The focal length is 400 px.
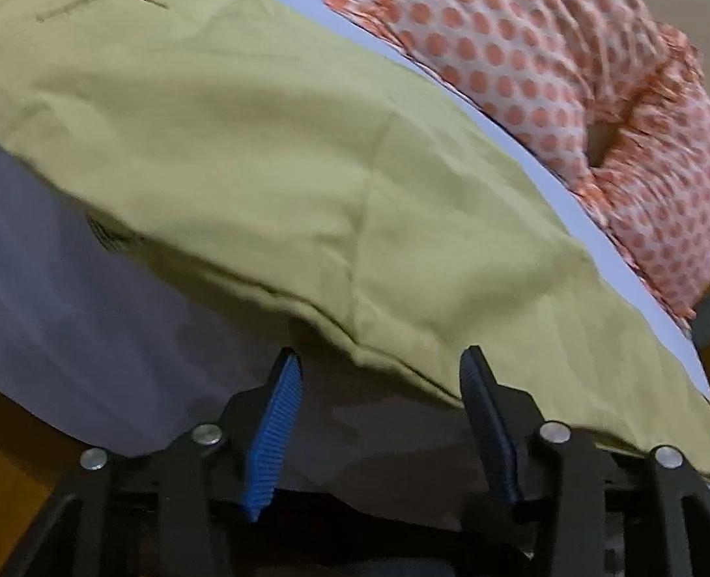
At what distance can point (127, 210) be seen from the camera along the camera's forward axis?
0.104m

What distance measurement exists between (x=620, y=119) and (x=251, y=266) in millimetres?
754

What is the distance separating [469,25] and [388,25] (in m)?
0.102

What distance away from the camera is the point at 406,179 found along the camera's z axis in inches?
7.77

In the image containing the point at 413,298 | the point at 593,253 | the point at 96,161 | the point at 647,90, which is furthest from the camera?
the point at 647,90

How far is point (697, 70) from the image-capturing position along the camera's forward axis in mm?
468

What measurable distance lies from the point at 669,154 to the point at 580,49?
258mm

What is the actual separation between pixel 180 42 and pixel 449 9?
395 mm

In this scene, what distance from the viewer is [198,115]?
0.136 m

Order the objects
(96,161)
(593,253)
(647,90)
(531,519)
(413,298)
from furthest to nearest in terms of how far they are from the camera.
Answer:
(647,90), (593,253), (413,298), (96,161), (531,519)

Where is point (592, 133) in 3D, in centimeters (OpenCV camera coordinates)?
(44.4, -28.7, 61.5)

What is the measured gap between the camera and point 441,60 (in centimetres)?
42.4

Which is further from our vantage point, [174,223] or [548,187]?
[548,187]

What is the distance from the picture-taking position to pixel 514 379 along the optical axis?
0.167 metres

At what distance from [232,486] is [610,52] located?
2.311ft

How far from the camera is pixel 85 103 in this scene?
10.5 centimetres

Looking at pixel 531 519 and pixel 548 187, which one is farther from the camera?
pixel 548 187

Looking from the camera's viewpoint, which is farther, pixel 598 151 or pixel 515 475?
pixel 598 151

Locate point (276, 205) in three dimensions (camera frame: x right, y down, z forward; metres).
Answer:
(-0.028, -0.029, 0.137)

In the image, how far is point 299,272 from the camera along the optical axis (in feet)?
0.418

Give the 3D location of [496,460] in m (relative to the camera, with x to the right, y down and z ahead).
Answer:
(0.029, 0.037, 0.076)

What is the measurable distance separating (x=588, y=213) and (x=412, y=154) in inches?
18.91

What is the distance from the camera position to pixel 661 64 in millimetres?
472
